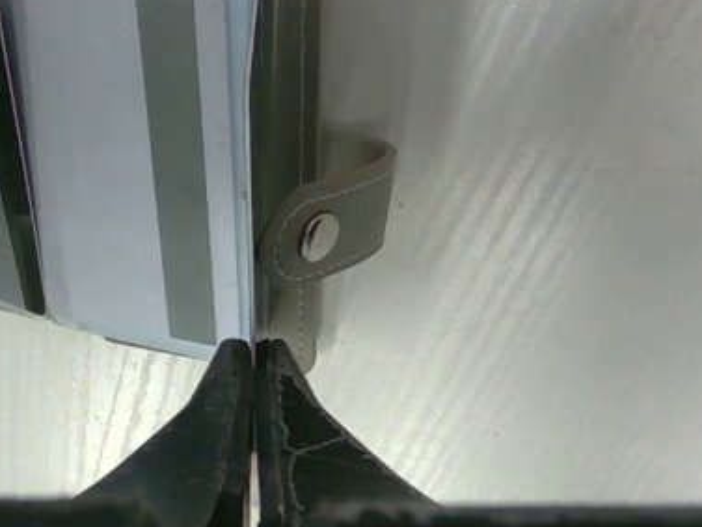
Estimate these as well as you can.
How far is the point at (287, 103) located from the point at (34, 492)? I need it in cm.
approx. 17.7 cm
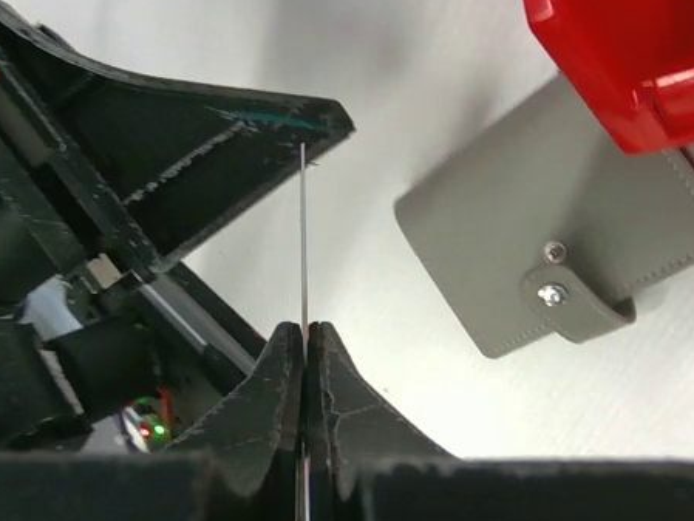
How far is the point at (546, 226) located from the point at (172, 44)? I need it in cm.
approx. 24.0 cm
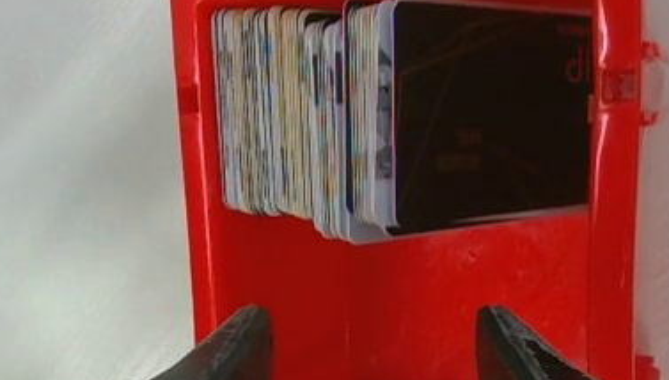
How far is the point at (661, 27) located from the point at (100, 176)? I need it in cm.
approx. 22.6 cm
